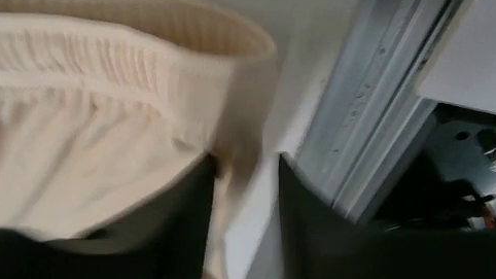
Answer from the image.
Query: What's the fingertip-to-target distance if the target is the grooved aluminium rail at (385,67)? A rough figure will do.
Result: It's 85 millimetres.
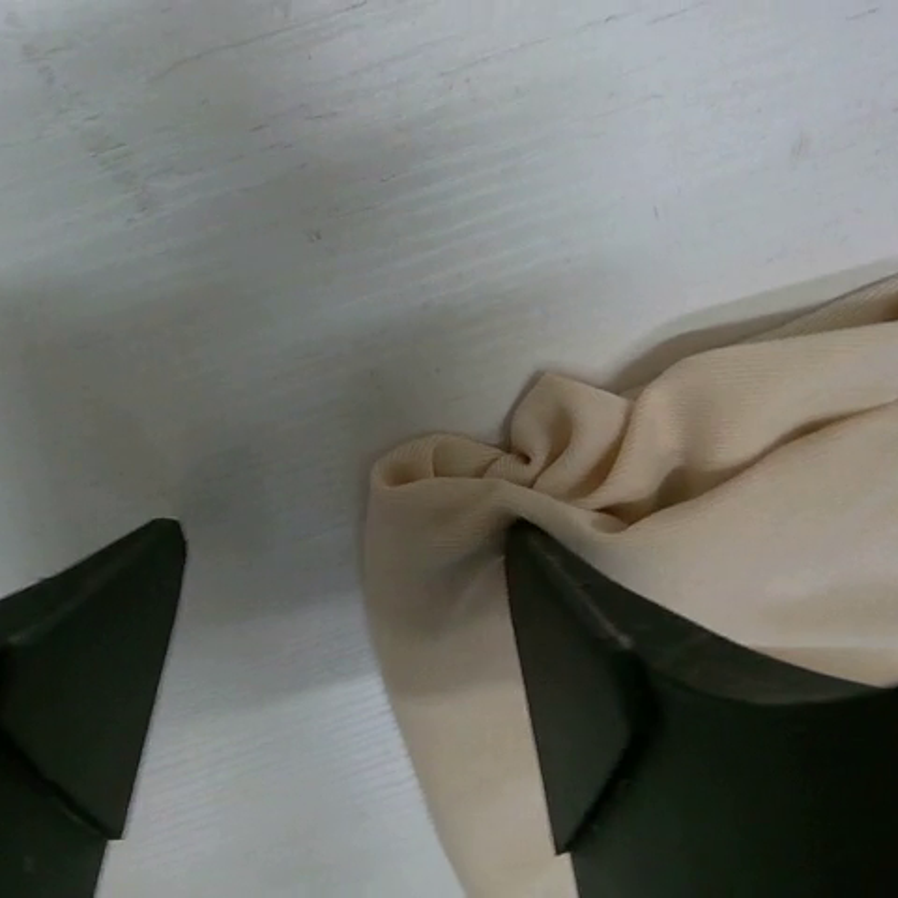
Query: What's the fingertip-to-target distance if the target is the trousers at (756,487)? A rough figure will do.
Result: It's 84 millimetres.
